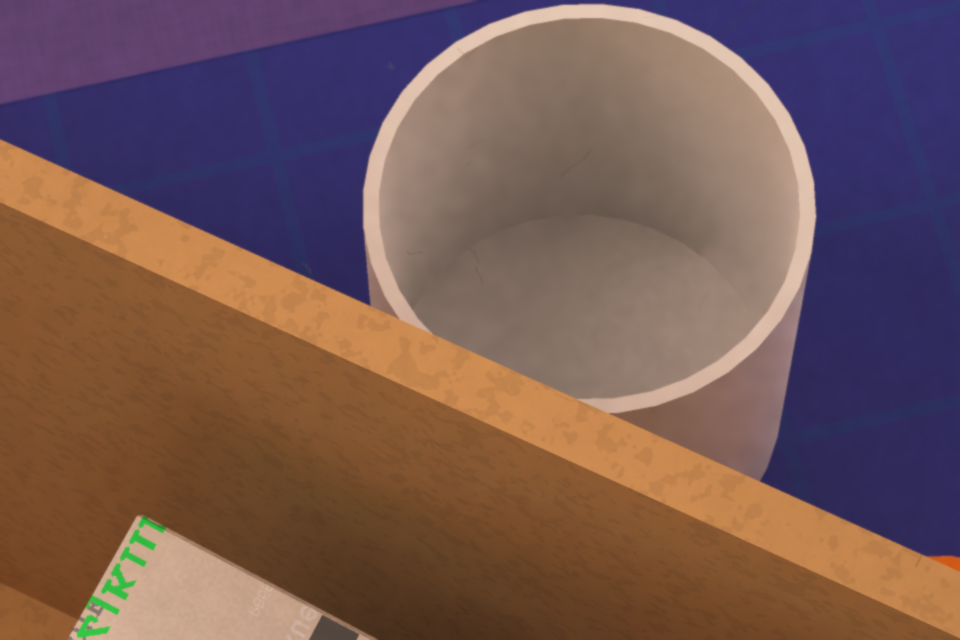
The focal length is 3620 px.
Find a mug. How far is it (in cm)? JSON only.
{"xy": [602, 220], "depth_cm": 79.0}
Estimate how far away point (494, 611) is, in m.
0.618
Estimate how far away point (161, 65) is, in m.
1.571
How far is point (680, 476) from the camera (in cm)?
53.6
